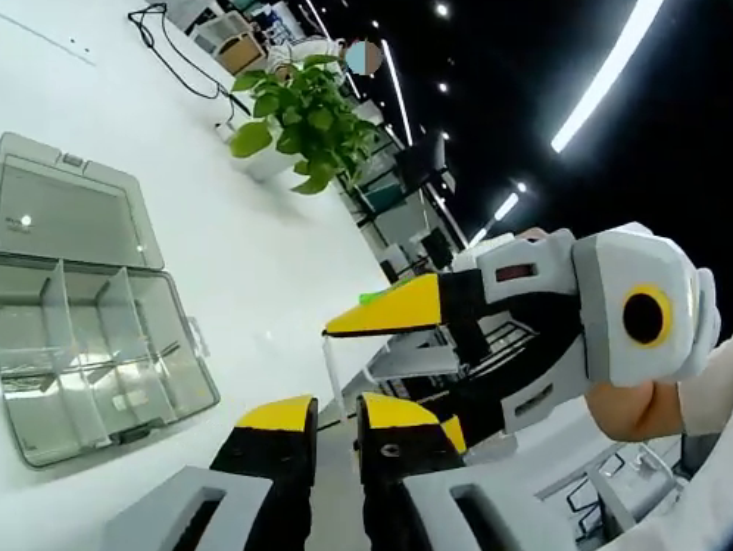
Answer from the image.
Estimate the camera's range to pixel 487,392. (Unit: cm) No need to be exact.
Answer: 13cm.
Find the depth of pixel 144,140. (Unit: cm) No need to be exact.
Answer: 31cm.
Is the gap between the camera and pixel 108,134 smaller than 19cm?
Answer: No.
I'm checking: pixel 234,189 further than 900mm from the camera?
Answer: No.
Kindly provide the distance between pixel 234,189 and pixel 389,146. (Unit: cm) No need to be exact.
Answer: 541cm.
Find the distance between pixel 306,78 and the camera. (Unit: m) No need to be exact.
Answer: 0.57m.
